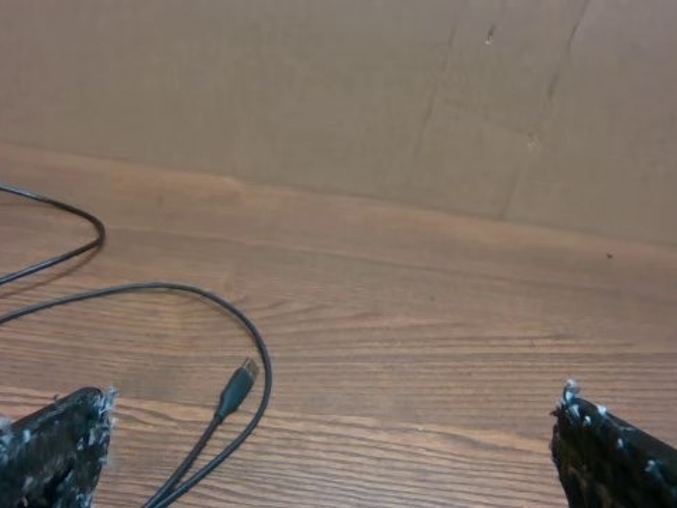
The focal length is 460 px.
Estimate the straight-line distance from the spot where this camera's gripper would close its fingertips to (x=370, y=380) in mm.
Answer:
252

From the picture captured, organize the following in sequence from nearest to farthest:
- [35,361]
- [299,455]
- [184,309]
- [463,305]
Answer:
[299,455] < [35,361] < [184,309] < [463,305]

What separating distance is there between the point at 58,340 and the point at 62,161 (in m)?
0.333

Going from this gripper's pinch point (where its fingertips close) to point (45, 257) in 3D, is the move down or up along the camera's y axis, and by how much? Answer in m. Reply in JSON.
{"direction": "up", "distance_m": 0.031}

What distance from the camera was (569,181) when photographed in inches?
25.04

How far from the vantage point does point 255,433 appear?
28.2 cm

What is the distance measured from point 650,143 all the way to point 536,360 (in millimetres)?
411

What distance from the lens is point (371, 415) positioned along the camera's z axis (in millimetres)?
310

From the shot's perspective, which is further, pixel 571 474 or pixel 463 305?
pixel 463 305

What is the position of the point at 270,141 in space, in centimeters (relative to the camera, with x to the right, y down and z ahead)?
(-8.8, -14.5, 59.2)

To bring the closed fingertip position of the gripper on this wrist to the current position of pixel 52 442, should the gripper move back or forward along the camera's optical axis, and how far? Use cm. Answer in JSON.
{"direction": "back", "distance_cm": 1.8}

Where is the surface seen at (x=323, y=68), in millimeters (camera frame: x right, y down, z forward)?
(-18, -224, 552)

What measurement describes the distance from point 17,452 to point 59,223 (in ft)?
1.439

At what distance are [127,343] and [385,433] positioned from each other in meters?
0.191

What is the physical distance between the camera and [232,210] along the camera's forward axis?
1.730 feet

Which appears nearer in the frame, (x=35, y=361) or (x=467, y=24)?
(x=35, y=361)

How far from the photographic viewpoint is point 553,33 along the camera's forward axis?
543mm

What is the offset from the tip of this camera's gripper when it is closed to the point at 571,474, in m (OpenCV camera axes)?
(0.047, 0.009, -0.006)

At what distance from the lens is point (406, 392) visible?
0.334m

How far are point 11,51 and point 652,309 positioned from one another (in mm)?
792

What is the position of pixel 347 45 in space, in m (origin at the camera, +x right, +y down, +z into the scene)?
(0.011, -0.246, 0.541)

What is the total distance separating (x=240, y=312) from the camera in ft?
1.219

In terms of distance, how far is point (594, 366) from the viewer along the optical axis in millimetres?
402

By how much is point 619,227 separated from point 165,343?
0.651 meters

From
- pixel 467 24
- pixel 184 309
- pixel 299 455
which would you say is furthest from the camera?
pixel 467 24

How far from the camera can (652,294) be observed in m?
0.540
